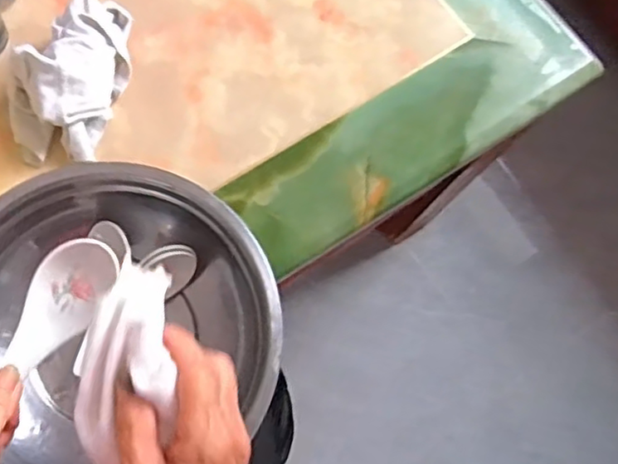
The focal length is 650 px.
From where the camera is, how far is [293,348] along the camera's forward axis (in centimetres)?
108.8

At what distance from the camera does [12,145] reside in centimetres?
56.6

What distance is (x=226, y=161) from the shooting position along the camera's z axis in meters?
0.589

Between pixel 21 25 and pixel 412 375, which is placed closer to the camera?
pixel 21 25

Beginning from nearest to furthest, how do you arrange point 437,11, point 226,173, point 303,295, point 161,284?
point 161,284 < point 226,173 < point 437,11 < point 303,295

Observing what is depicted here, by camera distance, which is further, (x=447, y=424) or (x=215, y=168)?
(x=447, y=424)

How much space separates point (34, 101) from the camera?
538 mm

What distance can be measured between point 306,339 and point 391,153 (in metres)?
0.541

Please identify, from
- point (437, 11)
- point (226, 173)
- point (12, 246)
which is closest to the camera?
point (12, 246)

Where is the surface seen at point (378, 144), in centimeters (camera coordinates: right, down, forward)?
(6.3, -8.0, 60.9)

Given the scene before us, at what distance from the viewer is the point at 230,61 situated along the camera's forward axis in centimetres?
61.1

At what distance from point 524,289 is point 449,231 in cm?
16.9

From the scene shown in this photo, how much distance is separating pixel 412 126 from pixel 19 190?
355 millimetres

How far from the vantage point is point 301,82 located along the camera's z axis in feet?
2.026

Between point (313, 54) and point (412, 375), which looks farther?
point (412, 375)

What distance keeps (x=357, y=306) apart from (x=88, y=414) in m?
0.744

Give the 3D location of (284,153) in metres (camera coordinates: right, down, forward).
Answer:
(-0.024, -0.072, 0.596)

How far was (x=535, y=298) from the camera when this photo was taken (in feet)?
3.832

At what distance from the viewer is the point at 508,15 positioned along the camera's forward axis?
670 millimetres

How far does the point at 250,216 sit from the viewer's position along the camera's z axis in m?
0.576

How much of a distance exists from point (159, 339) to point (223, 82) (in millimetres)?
335

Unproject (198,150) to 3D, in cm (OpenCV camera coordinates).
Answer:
(-10.2, -7.5, 59.1)

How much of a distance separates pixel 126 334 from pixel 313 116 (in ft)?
1.096
